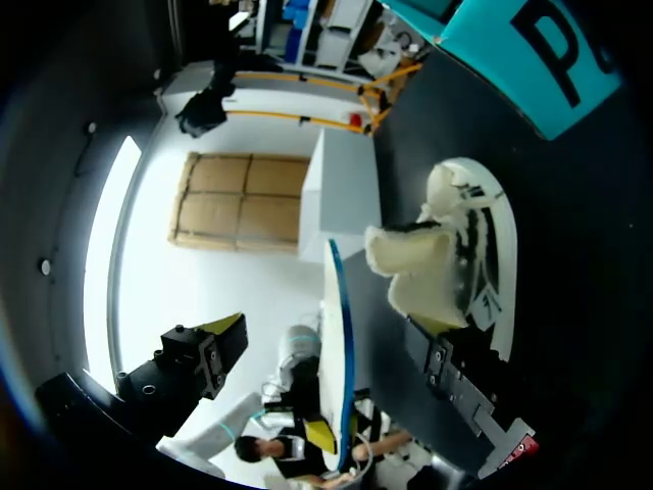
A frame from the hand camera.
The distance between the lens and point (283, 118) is 192.4 centimeters.
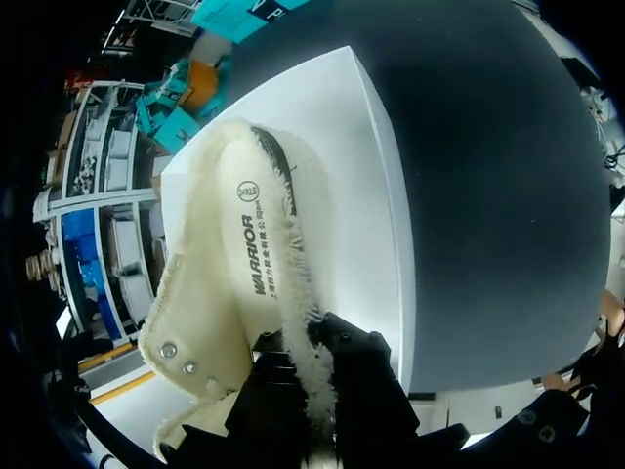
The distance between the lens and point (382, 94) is 23.4 centimeters.
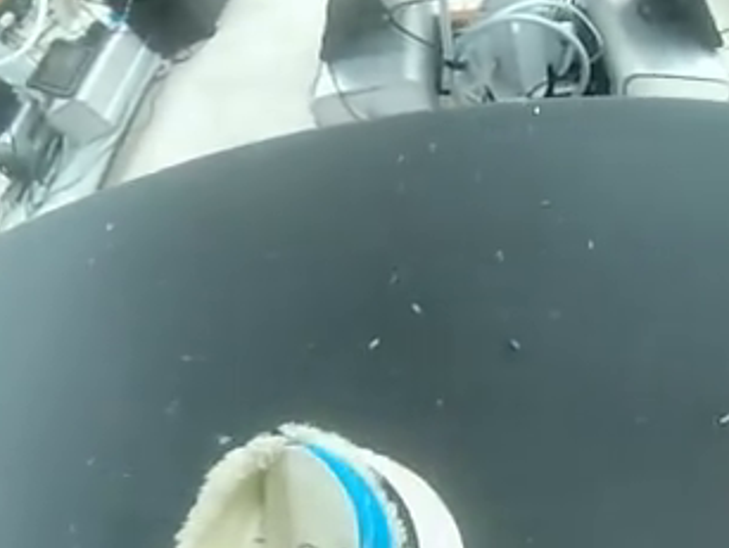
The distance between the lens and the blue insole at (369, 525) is 10.4 centimeters.
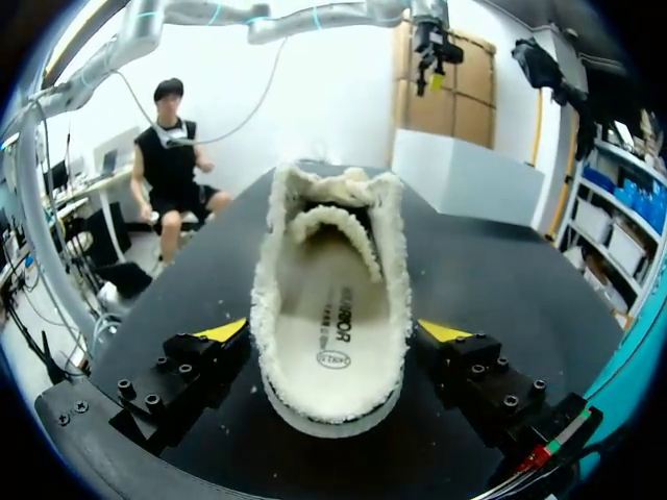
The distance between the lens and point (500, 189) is 33.9 centimeters.
